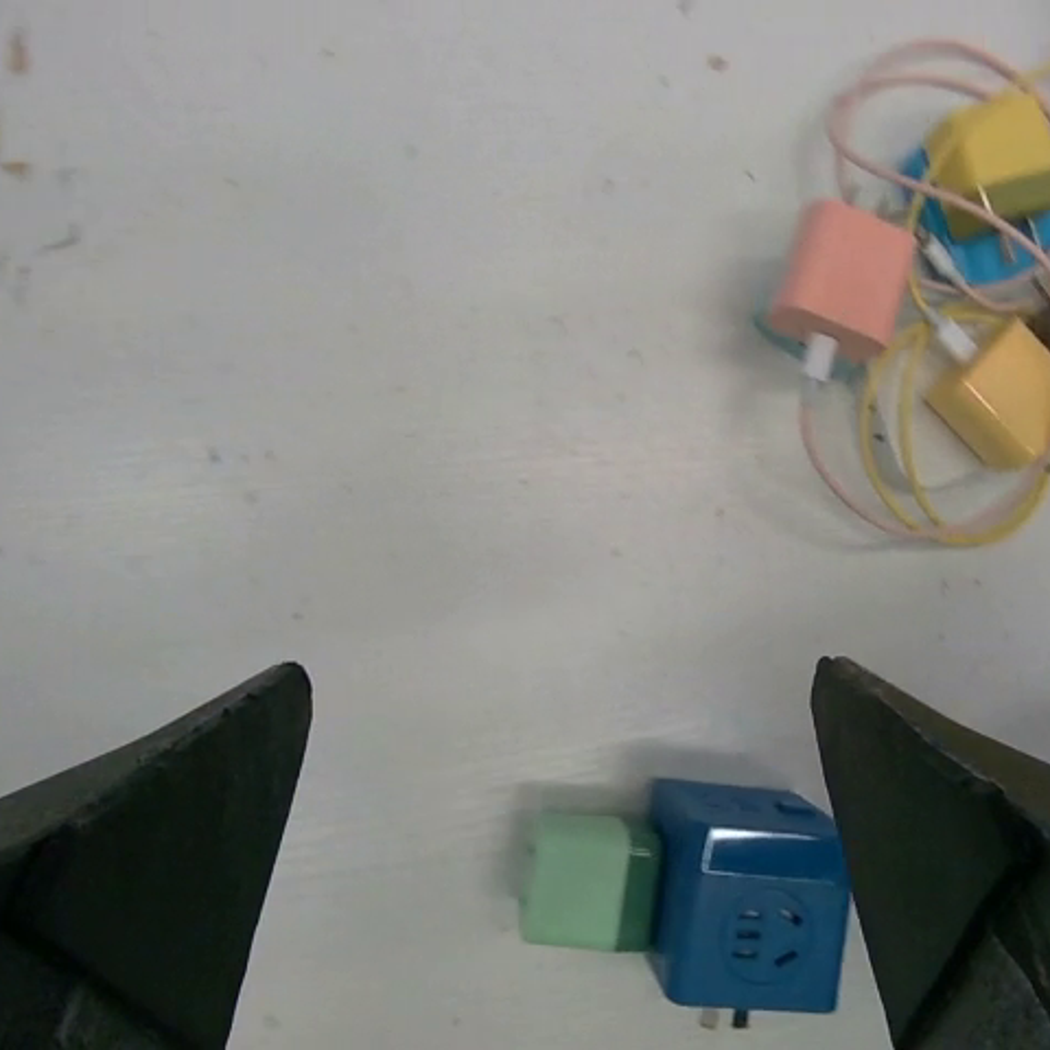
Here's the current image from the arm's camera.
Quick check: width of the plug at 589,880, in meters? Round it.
about 0.05 m
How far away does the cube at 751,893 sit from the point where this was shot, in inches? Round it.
about 11 in
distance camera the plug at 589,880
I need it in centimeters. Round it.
about 29 cm
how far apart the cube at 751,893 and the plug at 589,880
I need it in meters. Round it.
about 0.05 m
